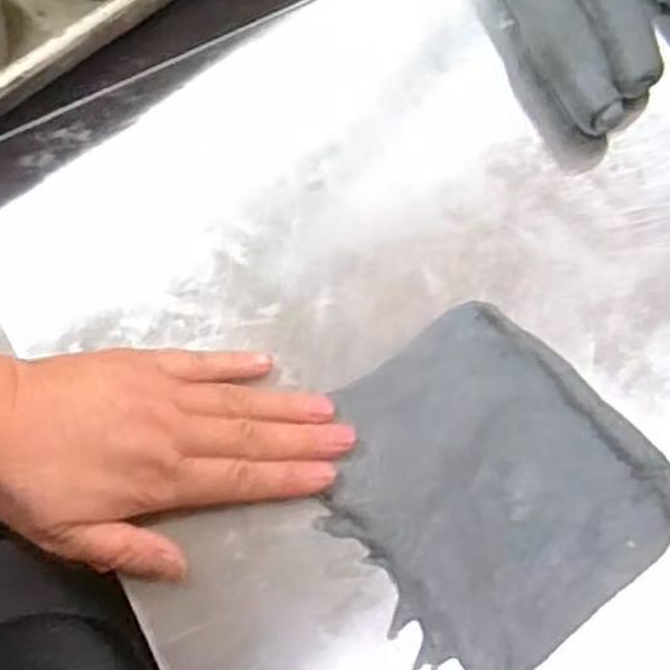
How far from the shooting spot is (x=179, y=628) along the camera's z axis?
14.85 inches

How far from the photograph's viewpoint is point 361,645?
38.4cm

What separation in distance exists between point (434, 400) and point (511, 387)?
37mm

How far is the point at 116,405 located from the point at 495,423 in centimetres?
17.4

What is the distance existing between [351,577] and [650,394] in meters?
0.166

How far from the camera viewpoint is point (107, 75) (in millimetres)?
474

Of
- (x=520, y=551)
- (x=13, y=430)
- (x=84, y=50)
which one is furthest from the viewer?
(x=84, y=50)

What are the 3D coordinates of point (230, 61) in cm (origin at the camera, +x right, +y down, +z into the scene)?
(-6.0, -15.6, 48.9)

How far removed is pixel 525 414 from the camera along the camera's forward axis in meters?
0.416

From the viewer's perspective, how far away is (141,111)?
47.9 centimetres

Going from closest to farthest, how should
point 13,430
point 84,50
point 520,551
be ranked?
point 13,430 < point 520,551 < point 84,50

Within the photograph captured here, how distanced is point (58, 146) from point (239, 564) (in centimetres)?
23.8

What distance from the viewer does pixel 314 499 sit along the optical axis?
0.399m

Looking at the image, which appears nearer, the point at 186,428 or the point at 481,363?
the point at 186,428

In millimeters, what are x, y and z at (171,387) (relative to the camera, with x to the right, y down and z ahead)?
(-73, 23, 390)

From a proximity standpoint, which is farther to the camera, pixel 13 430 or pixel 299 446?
pixel 299 446

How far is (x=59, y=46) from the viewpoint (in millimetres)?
426

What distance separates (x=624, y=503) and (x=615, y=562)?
0.026 metres

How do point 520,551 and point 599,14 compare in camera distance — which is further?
point 599,14

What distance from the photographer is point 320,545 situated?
0.394 m

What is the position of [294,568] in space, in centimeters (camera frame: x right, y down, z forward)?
(-1.9, 10.2, 39.1)

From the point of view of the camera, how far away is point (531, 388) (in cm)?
42.0
